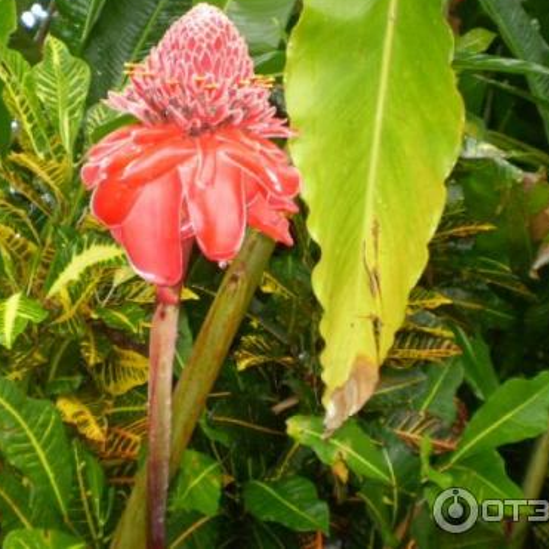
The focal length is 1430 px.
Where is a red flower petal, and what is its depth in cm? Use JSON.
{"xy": [154, 231], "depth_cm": 86.0}
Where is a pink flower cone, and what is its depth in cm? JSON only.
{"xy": [191, 153], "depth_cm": 87.9}
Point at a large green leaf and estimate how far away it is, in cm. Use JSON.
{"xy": [545, 86], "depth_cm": 138.7}
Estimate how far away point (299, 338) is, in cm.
120.8
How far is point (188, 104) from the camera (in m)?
0.894
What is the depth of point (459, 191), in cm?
129.6
